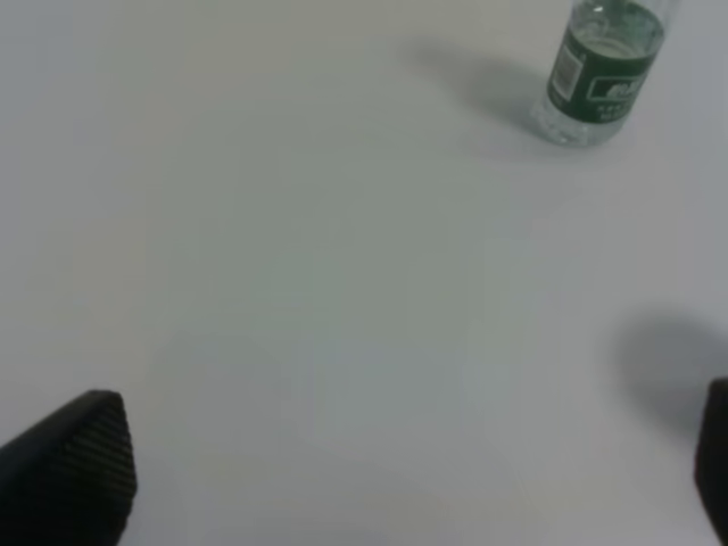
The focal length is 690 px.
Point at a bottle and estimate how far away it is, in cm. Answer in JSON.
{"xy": [597, 75], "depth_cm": 40.7}
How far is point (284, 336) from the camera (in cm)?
37.5
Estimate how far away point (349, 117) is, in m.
0.476
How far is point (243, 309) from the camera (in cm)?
38.3
